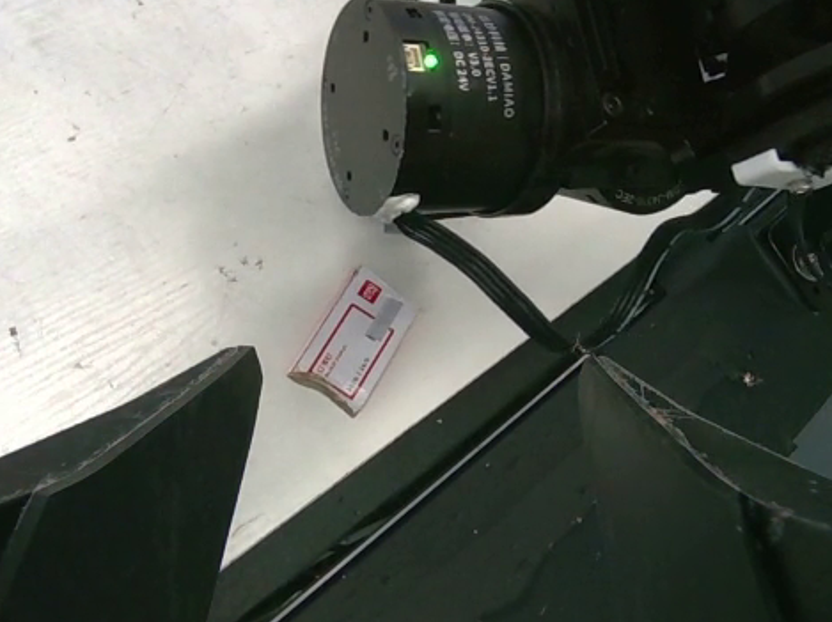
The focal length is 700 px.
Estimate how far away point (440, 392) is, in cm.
37.6
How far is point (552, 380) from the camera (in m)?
0.406
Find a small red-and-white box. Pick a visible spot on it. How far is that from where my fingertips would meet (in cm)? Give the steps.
Where the fingertips would meet: at (416, 370), depth ≈ 14.9 cm
Small red-and-white box: at (343, 362), depth ≈ 34.9 cm
Ahead = object depth − fingertip depth = 34.9 − 14.9 = 20.0 cm
Right of the fingertips ≈ -4.3 cm
Down from the fingertips ≈ 1.9 cm
Total distance = √(ahead² + right² + down²) = √(20.0² + (-4.3)² + 1.9²) = 20.5 cm
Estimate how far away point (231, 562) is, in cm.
32.4
